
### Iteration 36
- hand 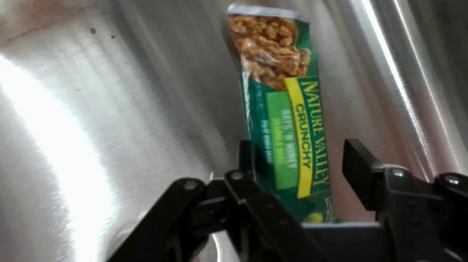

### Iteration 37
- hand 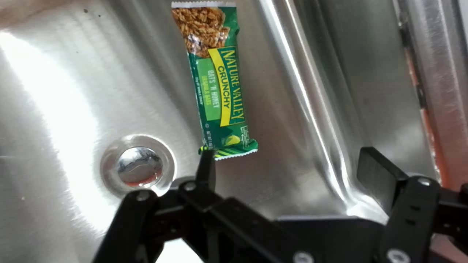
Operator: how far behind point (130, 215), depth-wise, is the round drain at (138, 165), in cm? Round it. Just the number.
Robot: 16
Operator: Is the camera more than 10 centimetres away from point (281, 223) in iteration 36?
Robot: Nope
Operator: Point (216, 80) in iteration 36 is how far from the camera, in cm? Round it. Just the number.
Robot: 18
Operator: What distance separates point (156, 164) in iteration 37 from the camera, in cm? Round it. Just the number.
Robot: 26
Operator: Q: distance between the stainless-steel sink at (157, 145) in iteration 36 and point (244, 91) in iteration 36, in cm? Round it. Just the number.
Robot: 6
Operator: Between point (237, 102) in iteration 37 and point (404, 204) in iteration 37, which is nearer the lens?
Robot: point (404, 204) in iteration 37
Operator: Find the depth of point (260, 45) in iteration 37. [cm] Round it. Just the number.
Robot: 24
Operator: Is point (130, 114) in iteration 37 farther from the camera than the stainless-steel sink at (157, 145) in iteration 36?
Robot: Yep
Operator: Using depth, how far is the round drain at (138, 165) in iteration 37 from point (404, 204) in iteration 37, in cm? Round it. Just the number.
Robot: 22
